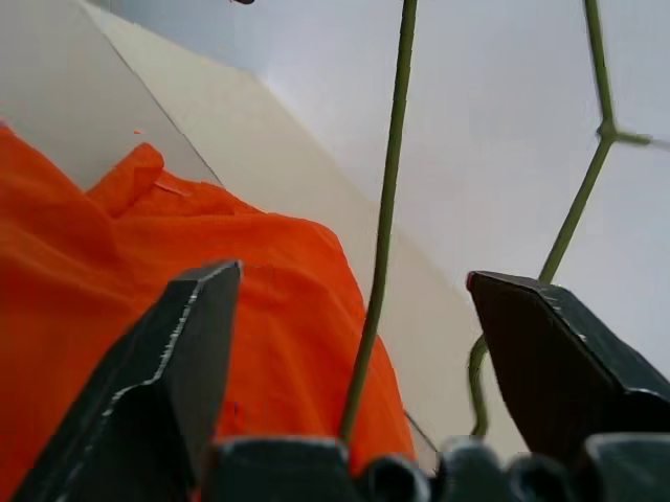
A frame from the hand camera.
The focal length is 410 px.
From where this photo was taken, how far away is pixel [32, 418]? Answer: 146mm, roughly.
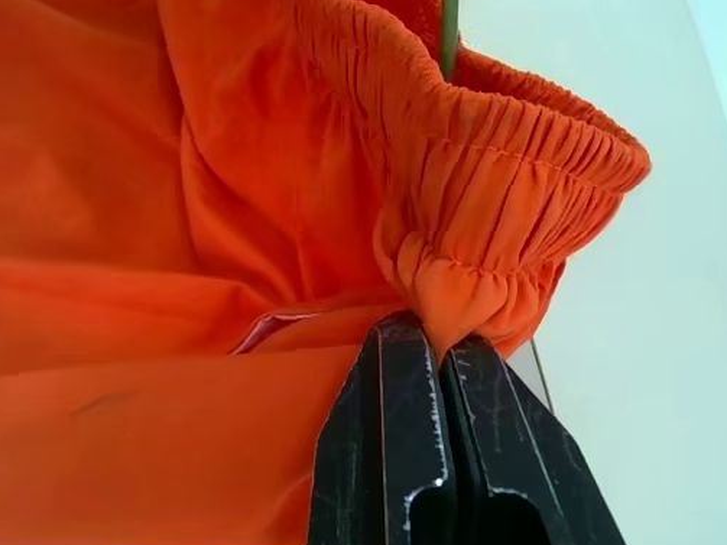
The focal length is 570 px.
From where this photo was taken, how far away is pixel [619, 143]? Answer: 82mm, roughly.
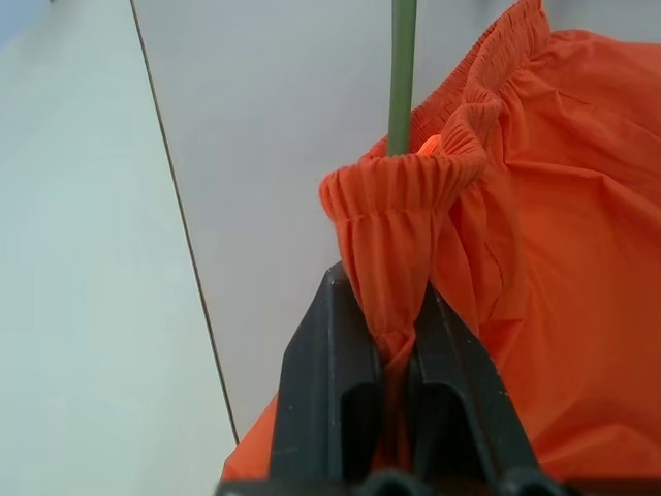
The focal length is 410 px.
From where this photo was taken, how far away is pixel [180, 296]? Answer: 327mm, roughly.
